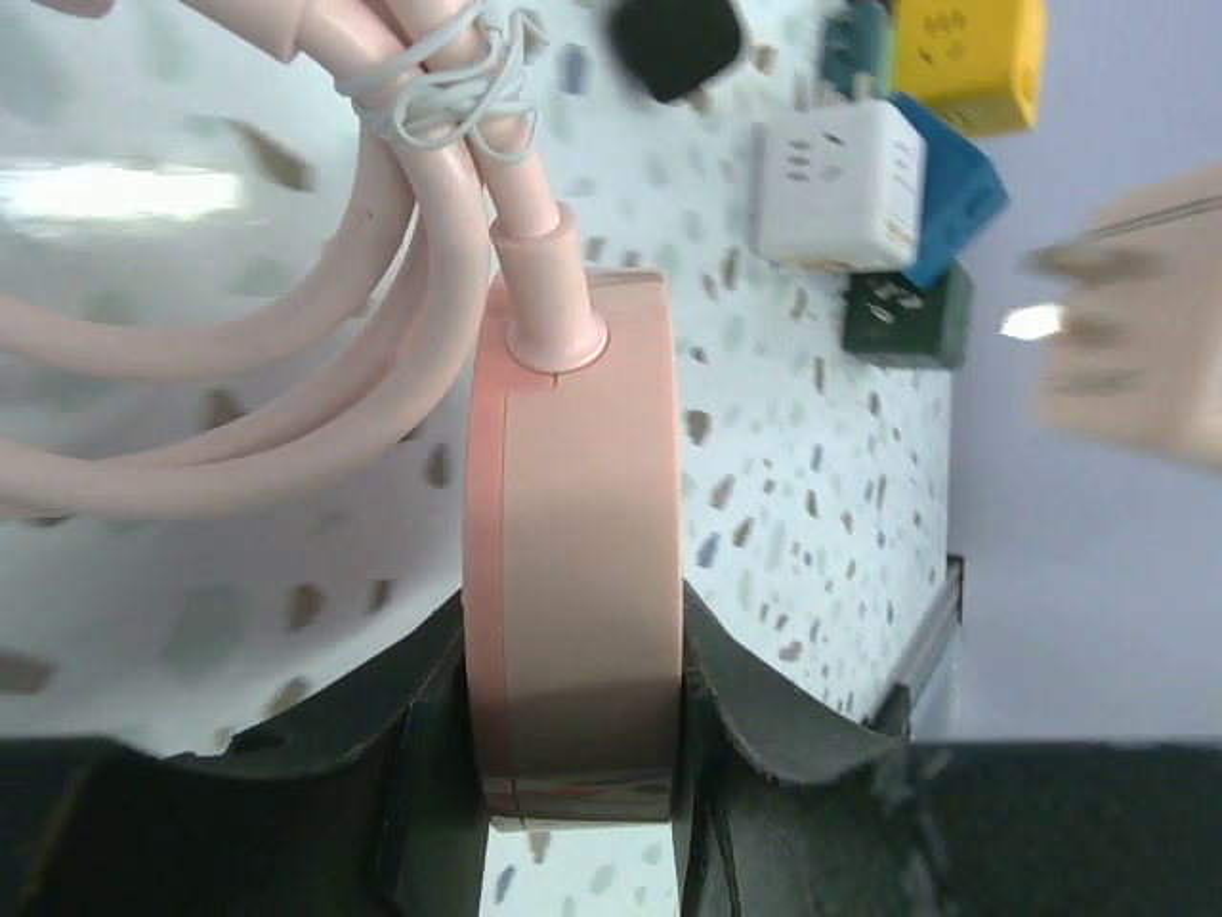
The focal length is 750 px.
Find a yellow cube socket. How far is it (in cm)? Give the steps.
Location: (969, 56)
Opposite edges: (896, 68), (1041, 68)
Apparent size = 1041 - 896 = 145 px
Real size ~ 6.9 cm
Depth = focal length * real size / apparent size = 750 * 6.9 / 145 = 35.7 cm
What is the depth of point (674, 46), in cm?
22.8
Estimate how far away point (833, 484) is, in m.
0.440
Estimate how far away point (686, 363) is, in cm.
29.3
